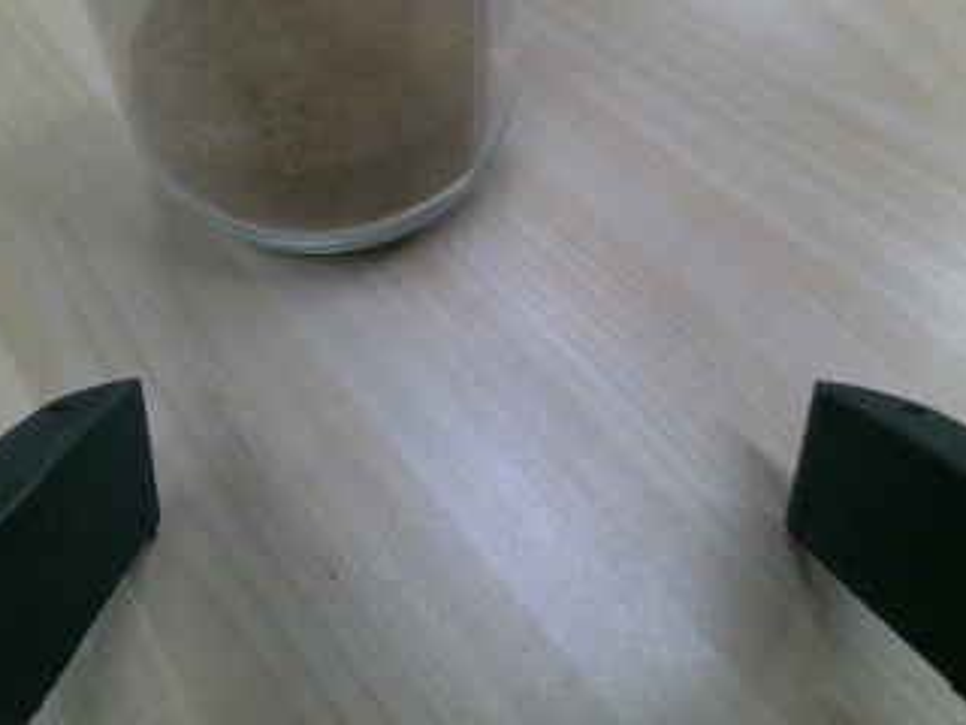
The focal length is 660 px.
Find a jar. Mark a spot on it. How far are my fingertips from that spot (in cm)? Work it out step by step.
Where the fingertips would meet: at (464, 400), depth ≈ 11.2 cm
Jar: at (318, 110), depth ≈ 10.3 cm
Ahead = object depth - fingertip depth = 10.3 - 11.2 = -0.9 cm
Right of the fingertips ≈ -2.4 cm
Down from the fingertips ≈ -4.6 cm
Distance = √(ahead² + right² + down²) = √((-0.9)² + (-2.4)² + (-4.6)²) = 5.3 cm
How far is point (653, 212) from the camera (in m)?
0.135
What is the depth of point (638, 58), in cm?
15.7
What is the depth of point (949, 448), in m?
0.066
